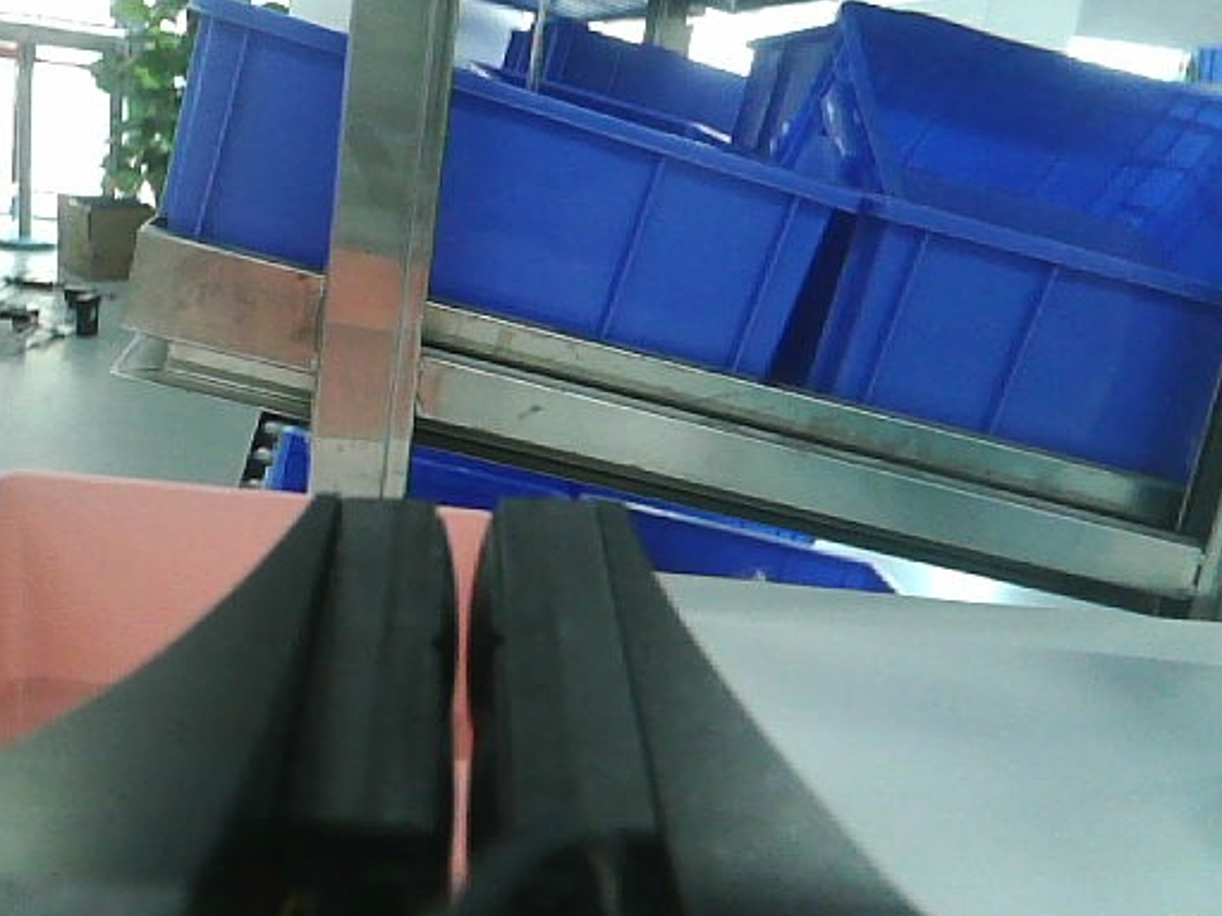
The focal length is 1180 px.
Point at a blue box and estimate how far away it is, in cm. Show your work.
Position in the image: (996, 331)
Edges: (837, 290), (1214, 390)
Span in pixels = √((1214 − 837)² + (390 − 290)²) = 390 px
Real span ≈ 29.2 cm
Depth = focal length × real span ÷ span in pixels = 1180 × 29.2 ÷ 390 = 88.3 cm
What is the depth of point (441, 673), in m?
0.09
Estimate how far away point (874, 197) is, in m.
0.86
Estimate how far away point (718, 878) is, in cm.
6.3
